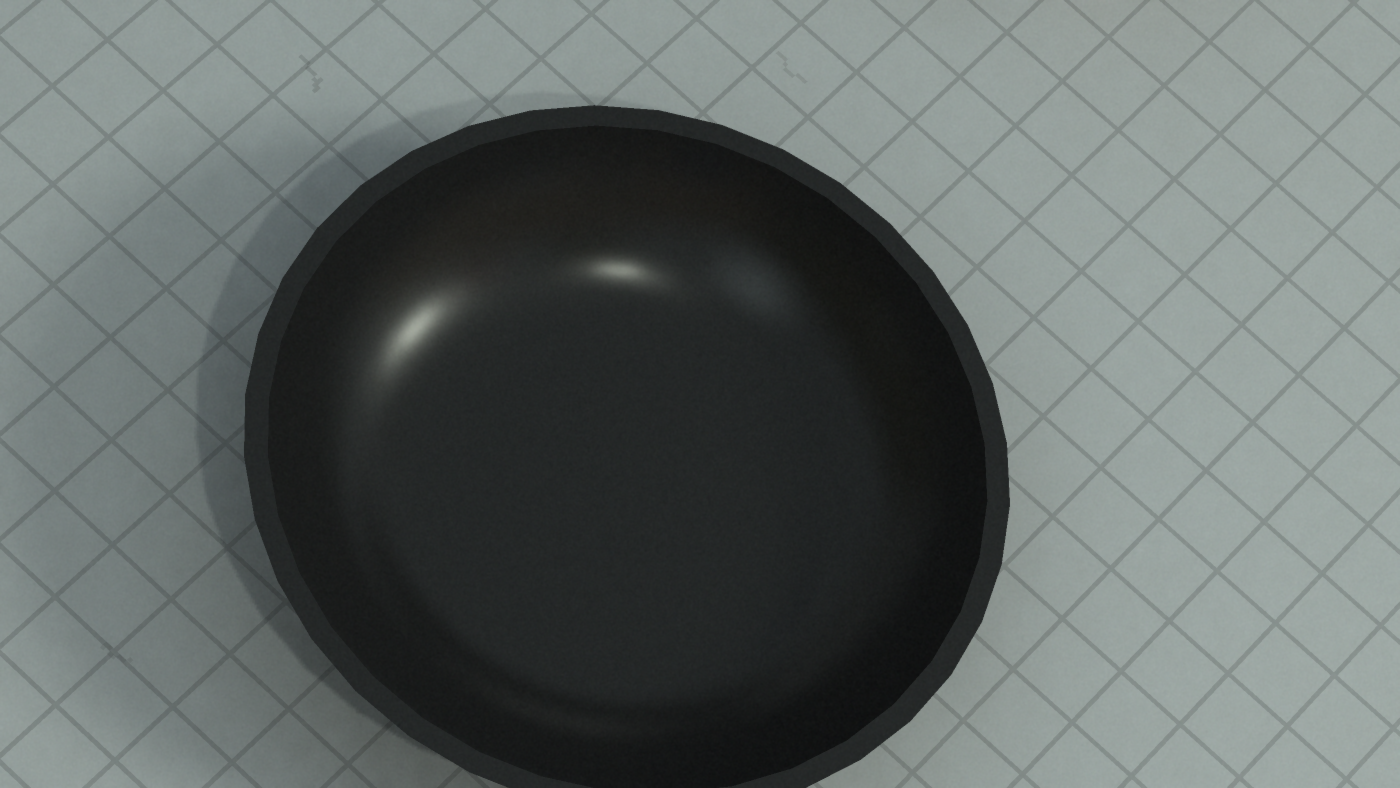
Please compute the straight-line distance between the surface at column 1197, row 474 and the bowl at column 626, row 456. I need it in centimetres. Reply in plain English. About 7.9 centimetres, straight-line.
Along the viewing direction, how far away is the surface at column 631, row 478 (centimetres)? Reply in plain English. About 66.3 centimetres.
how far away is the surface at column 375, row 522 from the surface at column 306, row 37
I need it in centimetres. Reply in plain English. Somewhere around 7.4 centimetres.
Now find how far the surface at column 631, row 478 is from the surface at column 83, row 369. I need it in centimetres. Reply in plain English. roughly 7.2 centimetres
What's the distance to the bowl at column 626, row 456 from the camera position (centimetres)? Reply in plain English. Estimated at 66.4 centimetres.
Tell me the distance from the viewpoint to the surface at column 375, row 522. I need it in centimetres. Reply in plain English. The surface at column 375, row 522 sits about 65.2 centimetres away.
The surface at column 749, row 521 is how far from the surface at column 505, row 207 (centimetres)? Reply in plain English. About 5.2 centimetres, straight-line.
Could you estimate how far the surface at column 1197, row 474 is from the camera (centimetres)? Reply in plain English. 68.4 centimetres or so.
